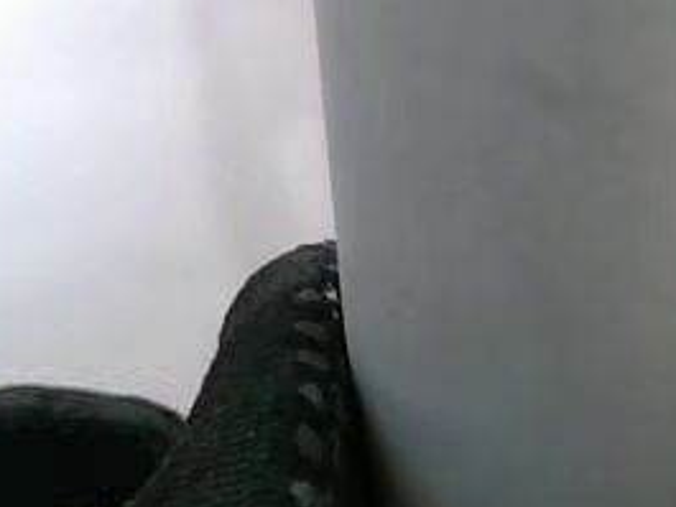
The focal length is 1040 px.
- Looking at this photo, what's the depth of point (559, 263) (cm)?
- 5.9 centimeters
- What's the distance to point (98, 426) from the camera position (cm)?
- 16.6 centimeters
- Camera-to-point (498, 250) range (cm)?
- 6.0 centimeters
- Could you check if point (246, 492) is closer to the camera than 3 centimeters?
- nope
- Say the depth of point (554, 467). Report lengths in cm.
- 6.5 centimeters
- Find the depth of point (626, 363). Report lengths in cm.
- 6.1 centimeters
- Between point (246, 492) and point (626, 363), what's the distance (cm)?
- 2.4 centimeters
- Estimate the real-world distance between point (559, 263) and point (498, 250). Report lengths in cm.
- 0.4 centimeters
